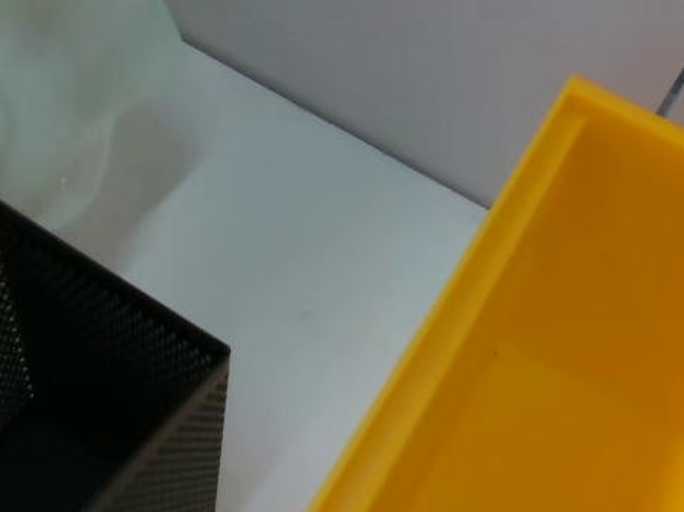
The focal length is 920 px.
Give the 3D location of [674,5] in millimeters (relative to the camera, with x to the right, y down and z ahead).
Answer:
(104, -79, 287)

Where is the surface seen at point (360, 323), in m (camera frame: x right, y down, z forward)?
(0.007, 0.025, 0.341)

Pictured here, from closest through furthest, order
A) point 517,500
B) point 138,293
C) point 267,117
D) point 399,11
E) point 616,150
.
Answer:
point 138,293 < point 616,150 < point 517,500 < point 399,11 < point 267,117

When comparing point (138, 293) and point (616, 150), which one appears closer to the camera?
point (138, 293)

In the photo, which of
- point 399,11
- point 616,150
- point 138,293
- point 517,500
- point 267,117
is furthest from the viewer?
point 267,117

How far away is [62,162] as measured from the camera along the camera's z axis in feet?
1.16

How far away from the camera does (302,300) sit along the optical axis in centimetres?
34.3

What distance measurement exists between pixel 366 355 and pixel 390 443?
0.468 ft

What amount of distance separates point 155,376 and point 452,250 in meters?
0.17

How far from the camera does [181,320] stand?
208mm

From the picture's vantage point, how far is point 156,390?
23.8 cm

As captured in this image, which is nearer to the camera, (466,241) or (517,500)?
(517,500)

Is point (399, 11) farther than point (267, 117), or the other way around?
point (267, 117)

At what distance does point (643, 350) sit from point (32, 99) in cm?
25.4

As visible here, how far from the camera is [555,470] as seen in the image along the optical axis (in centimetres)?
31.2

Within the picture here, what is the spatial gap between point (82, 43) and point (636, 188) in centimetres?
22.2

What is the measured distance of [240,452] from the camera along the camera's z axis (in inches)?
11.94

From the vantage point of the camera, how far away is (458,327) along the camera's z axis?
211 mm

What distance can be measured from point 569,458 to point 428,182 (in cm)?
13.3

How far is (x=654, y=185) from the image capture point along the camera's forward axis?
262mm

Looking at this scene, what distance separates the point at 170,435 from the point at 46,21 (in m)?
0.24

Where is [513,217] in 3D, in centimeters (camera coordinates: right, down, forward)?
(4.4, -1.0, 23.3)

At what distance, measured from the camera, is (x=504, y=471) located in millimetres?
309
